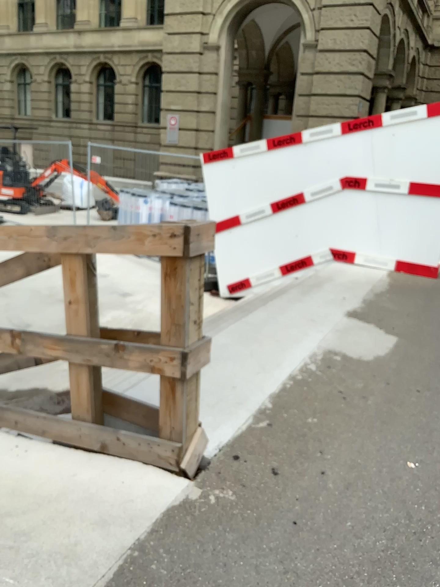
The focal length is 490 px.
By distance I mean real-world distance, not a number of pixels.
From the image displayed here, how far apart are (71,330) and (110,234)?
57 cm

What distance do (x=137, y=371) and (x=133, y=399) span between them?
286 mm

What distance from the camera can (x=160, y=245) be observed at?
1937mm

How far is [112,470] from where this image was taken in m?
2.21

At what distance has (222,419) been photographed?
2.62 metres

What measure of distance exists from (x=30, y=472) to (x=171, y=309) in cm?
100

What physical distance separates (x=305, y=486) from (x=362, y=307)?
2.73m

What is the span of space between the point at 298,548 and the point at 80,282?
1420 millimetres

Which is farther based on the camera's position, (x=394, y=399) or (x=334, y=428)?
(x=394, y=399)

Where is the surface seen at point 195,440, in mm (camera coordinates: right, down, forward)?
(-118, 668, 2225)

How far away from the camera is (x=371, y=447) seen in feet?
8.20

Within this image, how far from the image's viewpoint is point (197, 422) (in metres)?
2.25

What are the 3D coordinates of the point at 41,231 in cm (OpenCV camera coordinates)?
(-81, -27, 223)

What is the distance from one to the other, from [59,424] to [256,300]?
2.50 metres

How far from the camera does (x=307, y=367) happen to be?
11.0 ft

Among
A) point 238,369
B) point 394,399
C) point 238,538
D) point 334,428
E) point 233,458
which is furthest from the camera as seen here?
point 238,369

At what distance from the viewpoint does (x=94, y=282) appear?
229 centimetres

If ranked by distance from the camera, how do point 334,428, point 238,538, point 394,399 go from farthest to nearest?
point 394,399 > point 334,428 > point 238,538

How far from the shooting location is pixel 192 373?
6.90 feet

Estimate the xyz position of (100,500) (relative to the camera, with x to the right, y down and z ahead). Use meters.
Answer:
(-0.49, 0.84, 2.00)

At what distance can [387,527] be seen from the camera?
199 centimetres

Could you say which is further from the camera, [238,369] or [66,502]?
[238,369]
